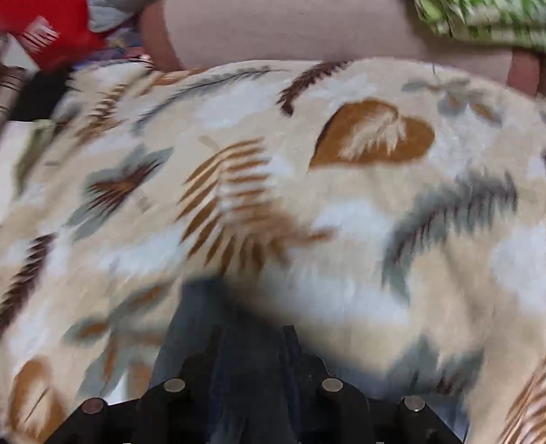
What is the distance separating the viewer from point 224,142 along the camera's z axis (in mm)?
310

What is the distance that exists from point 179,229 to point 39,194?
27.2 centimetres

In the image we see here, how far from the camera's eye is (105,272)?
0.804 feet

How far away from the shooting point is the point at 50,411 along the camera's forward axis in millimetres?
171

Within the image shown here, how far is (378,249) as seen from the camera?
215 mm

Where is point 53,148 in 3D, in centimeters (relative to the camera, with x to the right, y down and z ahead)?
(-43.8, -17.0, 41.0)

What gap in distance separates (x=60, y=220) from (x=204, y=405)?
14.72 inches

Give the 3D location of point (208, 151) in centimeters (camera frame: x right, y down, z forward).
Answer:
(-7.4, -8.4, 30.7)

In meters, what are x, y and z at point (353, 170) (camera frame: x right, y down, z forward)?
(0.080, -0.053, 0.261)

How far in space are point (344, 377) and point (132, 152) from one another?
1.203 feet

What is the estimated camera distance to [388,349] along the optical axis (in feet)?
0.57

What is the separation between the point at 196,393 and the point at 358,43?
0.49 metres

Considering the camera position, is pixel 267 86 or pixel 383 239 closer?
pixel 383 239

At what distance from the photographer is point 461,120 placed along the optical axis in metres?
0.28

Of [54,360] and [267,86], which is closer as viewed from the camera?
[54,360]

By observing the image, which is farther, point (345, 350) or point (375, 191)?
point (375, 191)

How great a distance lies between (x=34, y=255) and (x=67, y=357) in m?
0.18

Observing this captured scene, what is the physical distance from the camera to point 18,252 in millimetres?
264

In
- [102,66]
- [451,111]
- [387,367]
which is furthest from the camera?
[102,66]

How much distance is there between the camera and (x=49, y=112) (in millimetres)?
456

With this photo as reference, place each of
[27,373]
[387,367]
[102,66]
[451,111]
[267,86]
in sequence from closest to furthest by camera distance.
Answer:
[387,367]
[27,373]
[451,111]
[267,86]
[102,66]

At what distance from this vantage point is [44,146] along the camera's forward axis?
1.386ft

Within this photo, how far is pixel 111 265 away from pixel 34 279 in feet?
0.52
